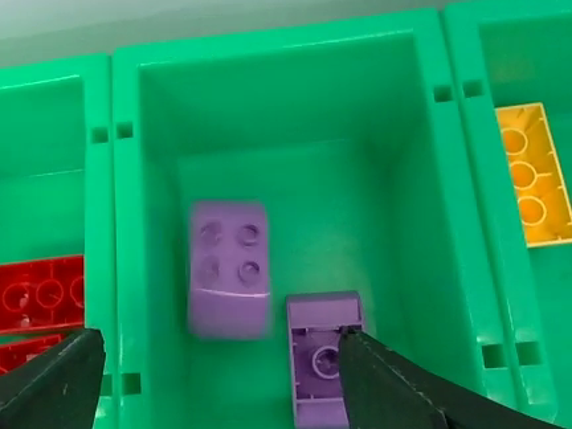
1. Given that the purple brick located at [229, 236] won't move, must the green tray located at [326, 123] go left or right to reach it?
left
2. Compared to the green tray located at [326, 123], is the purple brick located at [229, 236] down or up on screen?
down
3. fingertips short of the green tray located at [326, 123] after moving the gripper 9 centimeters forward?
yes
